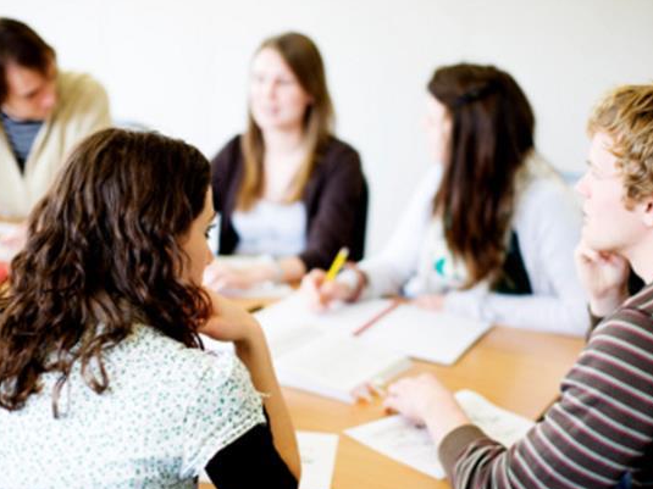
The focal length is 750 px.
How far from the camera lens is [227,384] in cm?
85

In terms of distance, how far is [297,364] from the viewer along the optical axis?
1.46 metres

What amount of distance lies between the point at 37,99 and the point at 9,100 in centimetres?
8

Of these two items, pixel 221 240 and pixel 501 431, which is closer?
pixel 501 431

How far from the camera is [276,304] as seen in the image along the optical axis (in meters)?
1.81

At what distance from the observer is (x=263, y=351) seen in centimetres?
110

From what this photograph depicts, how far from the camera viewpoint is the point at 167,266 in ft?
2.87

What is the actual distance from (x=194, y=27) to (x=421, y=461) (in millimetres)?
3092

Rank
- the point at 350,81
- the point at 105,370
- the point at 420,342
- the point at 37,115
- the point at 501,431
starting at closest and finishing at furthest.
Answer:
the point at 105,370 → the point at 501,431 → the point at 420,342 → the point at 37,115 → the point at 350,81

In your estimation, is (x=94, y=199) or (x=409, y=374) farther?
(x=409, y=374)

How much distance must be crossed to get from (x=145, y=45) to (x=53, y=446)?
343cm

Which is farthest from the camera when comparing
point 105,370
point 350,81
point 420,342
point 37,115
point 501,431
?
point 350,81

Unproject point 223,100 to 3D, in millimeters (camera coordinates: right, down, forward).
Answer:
(-526, -740, 3851)

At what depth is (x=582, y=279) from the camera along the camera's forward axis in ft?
4.66

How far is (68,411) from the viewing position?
0.83 m

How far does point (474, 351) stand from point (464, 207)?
43 centimetres

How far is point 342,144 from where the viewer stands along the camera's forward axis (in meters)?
2.36

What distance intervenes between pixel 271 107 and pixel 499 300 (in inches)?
35.9

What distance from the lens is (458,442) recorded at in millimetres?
1159

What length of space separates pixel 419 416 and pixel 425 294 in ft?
2.53

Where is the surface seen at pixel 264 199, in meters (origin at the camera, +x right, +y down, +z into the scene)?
(-0.19, -0.14, 2.33)

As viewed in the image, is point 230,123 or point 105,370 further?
point 230,123

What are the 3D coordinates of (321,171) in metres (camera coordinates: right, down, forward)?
(-0.01, -0.22, 2.28)
